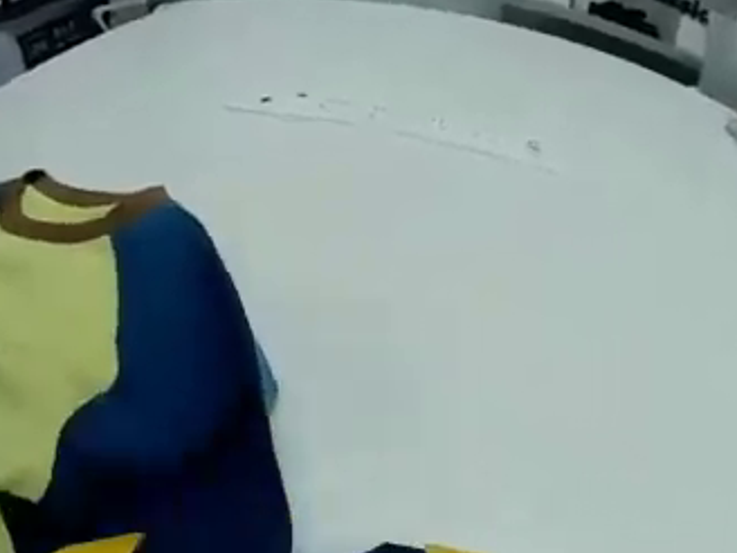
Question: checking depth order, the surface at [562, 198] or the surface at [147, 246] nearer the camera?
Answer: surface at [147, 246]

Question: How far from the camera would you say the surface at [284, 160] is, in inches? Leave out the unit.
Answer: 12.4

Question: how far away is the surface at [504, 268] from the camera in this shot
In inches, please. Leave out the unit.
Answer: 9.8

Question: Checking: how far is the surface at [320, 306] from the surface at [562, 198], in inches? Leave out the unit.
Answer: 7.9

